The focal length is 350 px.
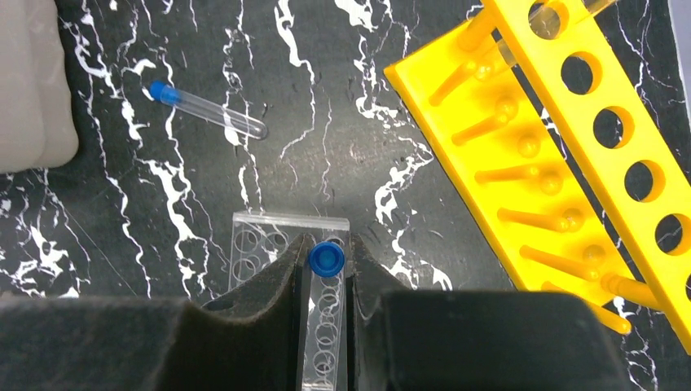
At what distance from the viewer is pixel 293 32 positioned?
25.7cm

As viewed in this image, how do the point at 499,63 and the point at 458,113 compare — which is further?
the point at 458,113

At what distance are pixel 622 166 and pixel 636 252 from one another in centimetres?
4.6

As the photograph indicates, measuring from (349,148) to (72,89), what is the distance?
0.205 m

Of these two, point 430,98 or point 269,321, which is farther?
point 430,98

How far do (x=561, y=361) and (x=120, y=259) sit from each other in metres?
0.294

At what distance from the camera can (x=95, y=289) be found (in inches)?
10.10

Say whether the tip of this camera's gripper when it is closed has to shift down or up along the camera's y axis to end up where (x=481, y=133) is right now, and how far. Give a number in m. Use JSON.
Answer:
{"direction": "up", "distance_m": 0.057}

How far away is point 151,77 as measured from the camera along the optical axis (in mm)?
254

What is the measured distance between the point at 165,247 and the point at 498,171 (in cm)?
23.7

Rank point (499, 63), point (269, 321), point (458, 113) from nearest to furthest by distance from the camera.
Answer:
point (269, 321) → point (499, 63) → point (458, 113)

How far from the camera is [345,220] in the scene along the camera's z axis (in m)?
0.262

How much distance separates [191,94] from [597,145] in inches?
9.90

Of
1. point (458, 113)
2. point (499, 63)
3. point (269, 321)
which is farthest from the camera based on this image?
point (458, 113)

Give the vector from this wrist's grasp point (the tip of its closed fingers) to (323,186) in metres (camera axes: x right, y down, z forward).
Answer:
(-0.009, -0.027, 0.112)

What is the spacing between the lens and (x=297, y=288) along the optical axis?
0.317 ft

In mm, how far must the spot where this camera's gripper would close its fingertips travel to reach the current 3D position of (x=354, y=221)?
115

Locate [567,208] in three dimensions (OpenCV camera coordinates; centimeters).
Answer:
(16.1, 0.7, 25.5)

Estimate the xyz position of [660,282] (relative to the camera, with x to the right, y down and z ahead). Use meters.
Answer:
(0.161, 0.043, 0.179)

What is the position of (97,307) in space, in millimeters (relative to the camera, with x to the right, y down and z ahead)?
(-24, 10, 33)

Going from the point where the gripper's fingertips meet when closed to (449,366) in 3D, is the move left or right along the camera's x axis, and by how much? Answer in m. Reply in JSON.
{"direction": "right", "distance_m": 0.017}

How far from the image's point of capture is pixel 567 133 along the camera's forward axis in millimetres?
178

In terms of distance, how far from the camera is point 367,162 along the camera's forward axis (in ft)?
0.860

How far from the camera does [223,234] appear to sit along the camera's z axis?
0.259 meters

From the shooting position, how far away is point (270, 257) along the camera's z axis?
0.261m

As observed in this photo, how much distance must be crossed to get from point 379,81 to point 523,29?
4.28 inches

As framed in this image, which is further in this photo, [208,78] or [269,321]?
[208,78]
